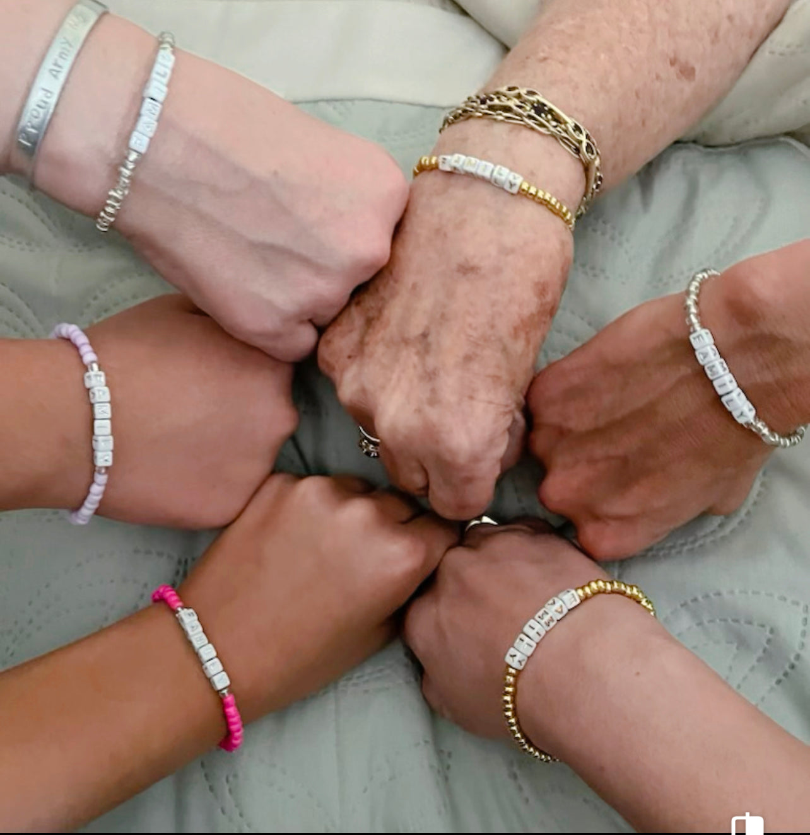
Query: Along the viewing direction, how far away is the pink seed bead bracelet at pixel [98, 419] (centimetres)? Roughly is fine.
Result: Roughly 47 centimetres from the viewpoint.
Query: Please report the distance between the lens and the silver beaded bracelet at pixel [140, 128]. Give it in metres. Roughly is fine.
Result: That's 0.44 metres.
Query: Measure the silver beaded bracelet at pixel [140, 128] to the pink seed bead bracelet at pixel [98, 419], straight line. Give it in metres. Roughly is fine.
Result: I'd say 0.10 metres.
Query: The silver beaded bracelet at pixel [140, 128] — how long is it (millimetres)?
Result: It's about 64 millimetres long.
